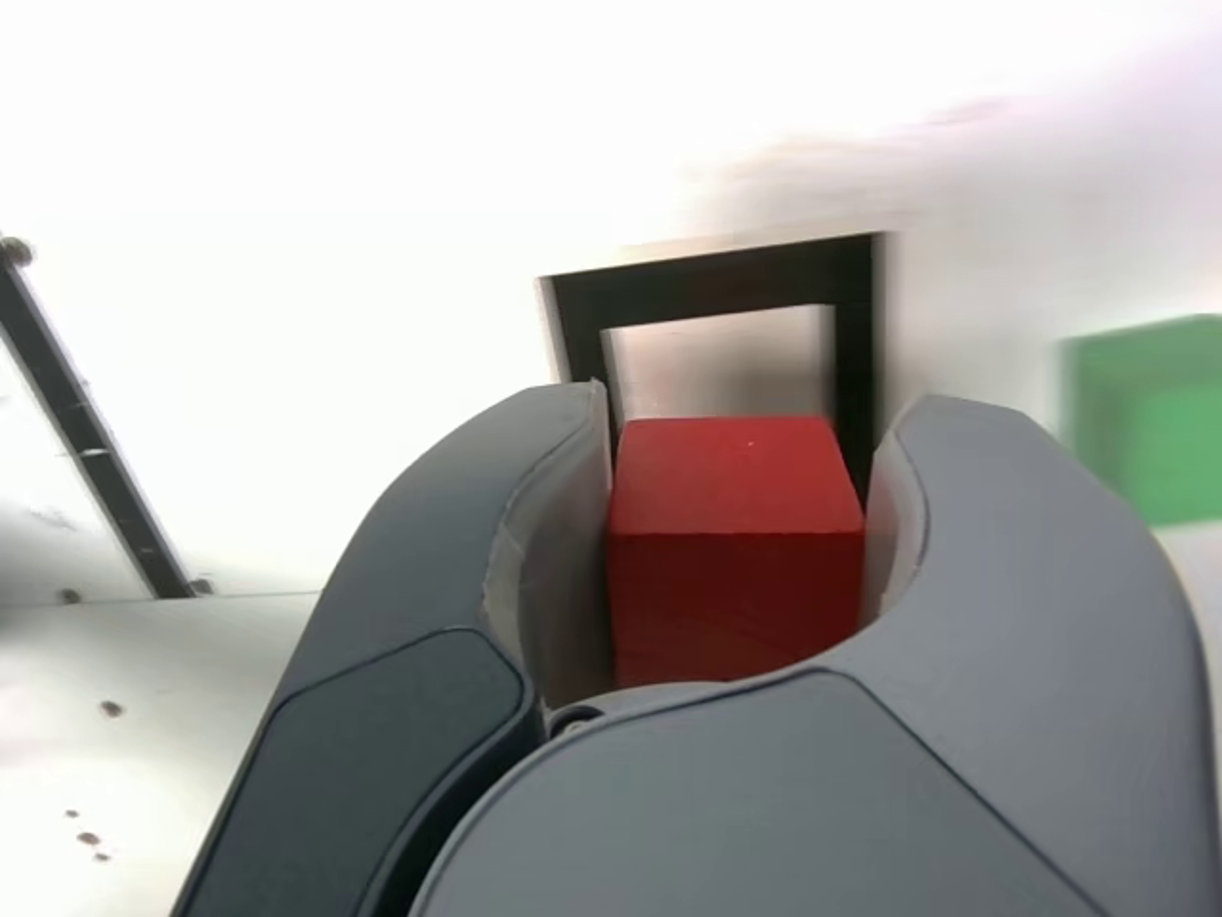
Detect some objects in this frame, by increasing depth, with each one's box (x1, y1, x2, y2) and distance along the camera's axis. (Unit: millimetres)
1. green cube: [1065, 315, 1222, 525]; 176 mm
2. black square frame: [540, 233, 886, 502]; 208 mm
3. black metal strip: [0, 254, 195, 598]; 253 mm

